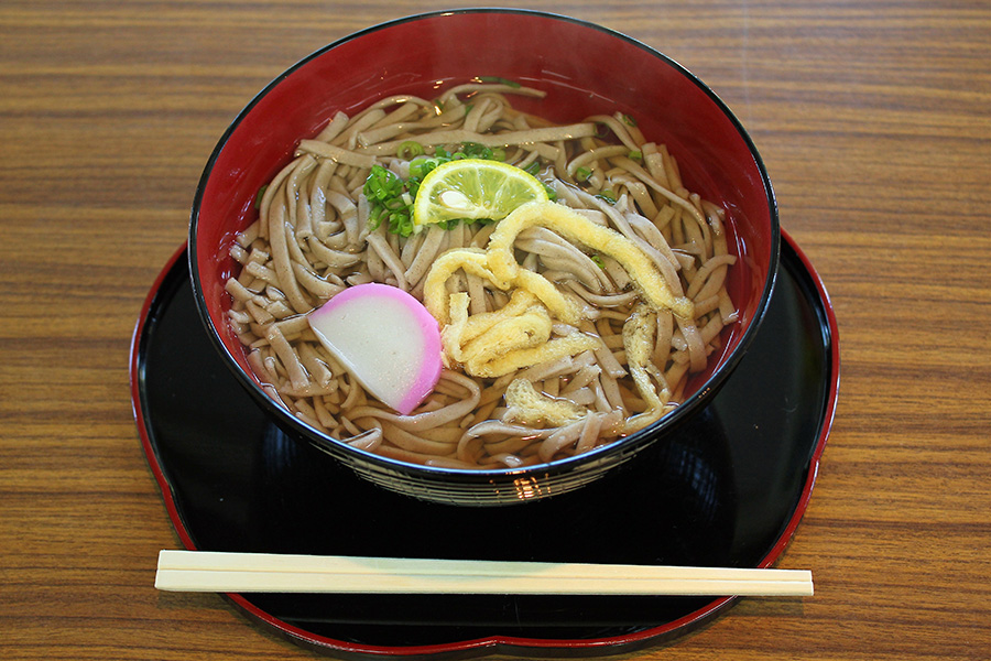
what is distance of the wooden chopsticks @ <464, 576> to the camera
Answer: 0.301 meters
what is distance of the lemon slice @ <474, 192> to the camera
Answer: 0.349 meters
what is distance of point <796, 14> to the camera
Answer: 0.468 meters
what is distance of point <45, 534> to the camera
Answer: 0.338 meters
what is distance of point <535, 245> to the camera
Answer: 0.344 meters
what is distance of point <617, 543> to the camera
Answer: 0.316 meters
